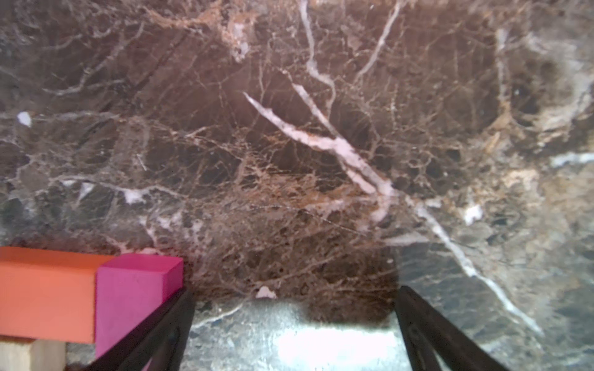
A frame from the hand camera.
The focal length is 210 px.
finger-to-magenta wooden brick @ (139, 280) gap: 0.063m
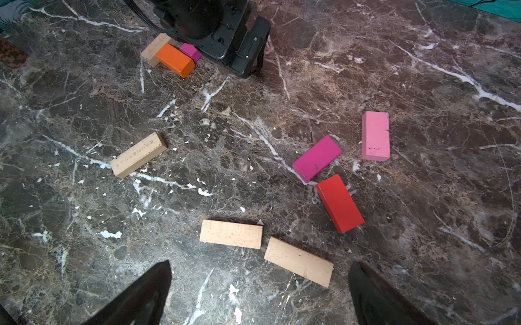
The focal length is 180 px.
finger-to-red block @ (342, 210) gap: 0.159m
